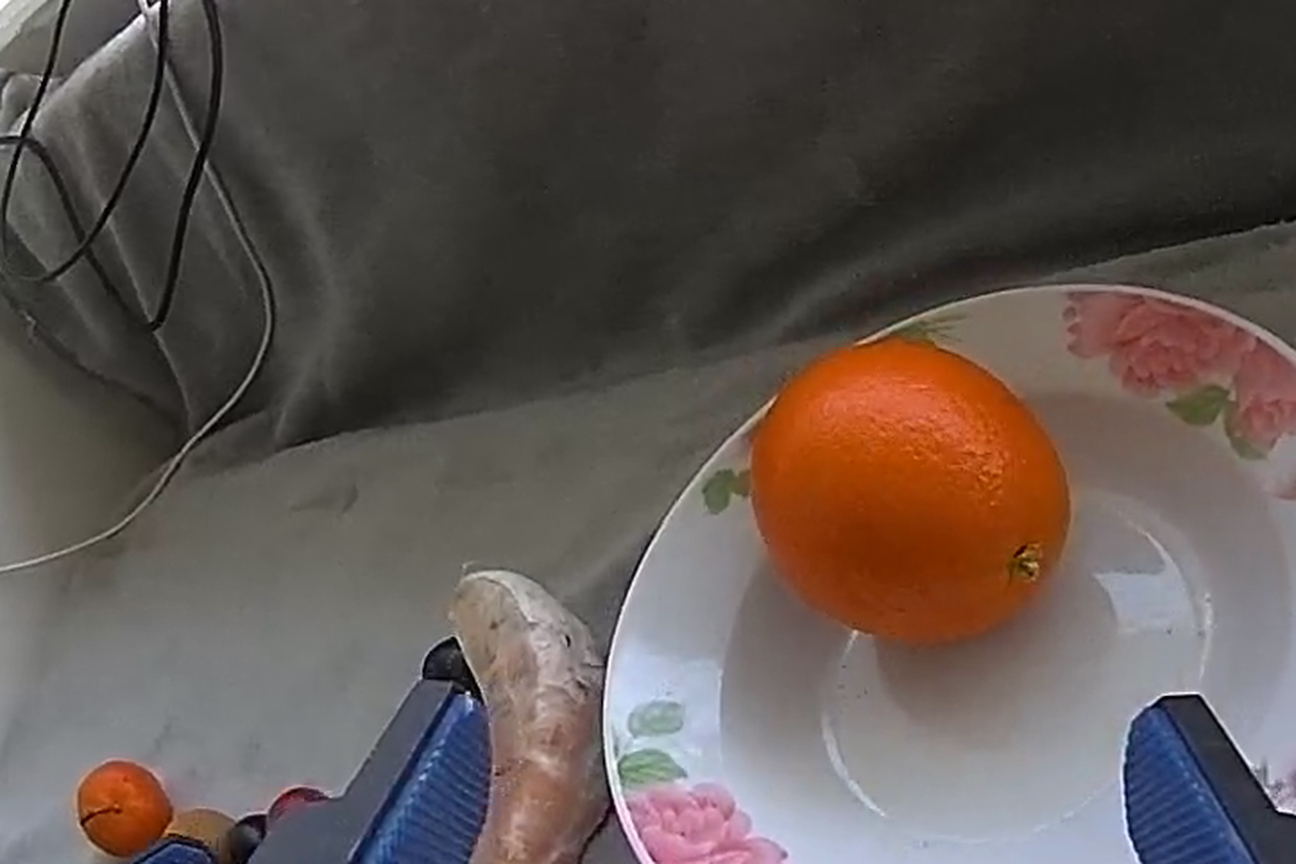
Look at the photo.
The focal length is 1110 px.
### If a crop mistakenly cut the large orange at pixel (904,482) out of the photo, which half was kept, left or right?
left

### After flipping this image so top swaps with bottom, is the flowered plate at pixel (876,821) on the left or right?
right

